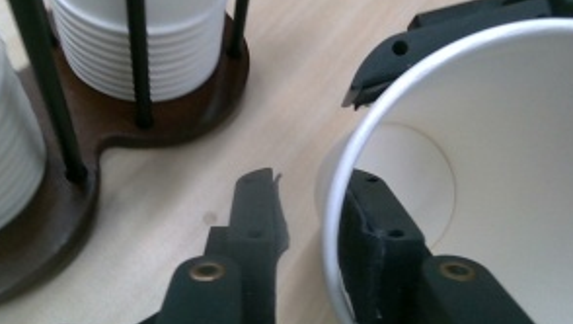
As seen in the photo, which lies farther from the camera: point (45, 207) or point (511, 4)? The farther one is point (45, 207).
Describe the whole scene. Black gripper fingers are at a white cup on the right, with one finger inside it. At the upper left, ribbed white containers sit on a dark brown base with thin black posts. Everything is on a pale, wood-look surface.
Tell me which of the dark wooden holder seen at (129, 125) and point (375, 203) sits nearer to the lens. Point (375, 203) is closest.
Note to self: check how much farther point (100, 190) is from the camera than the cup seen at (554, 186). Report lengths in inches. I'd say 2.7in.
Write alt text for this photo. A black robotic gripper is around the rim of a white cup, near a dark brown holder with ribbed white containers.
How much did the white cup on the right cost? Can't tell from the photo.
